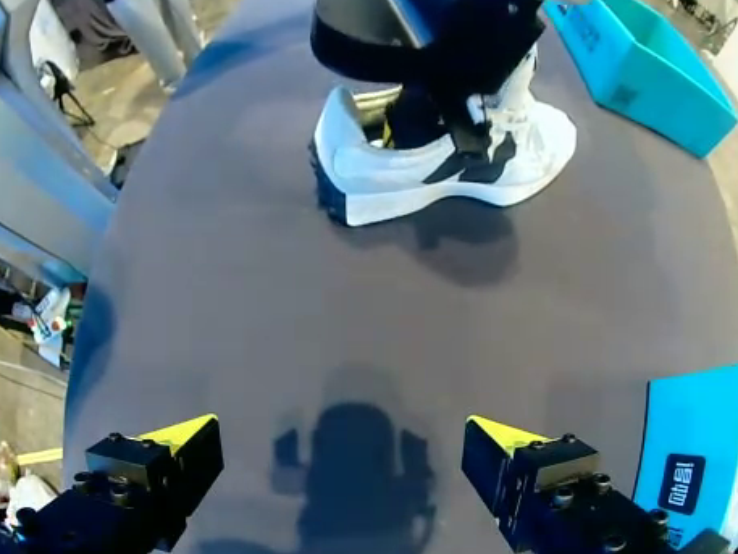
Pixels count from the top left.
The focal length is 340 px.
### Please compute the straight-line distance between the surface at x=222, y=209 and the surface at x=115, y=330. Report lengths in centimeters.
Somewhere around 17.4 cm.

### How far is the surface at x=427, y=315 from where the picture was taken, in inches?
The surface at x=427, y=315 sits about 11.4 in away.

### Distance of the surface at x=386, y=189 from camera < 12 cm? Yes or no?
No.

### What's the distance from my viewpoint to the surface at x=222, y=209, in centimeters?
I'd say 32.6 cm.

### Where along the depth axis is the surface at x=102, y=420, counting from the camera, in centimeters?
Roughly 24.9 cm from the viewpoint.

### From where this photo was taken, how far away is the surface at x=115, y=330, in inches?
Its depth is about 11.1 in.

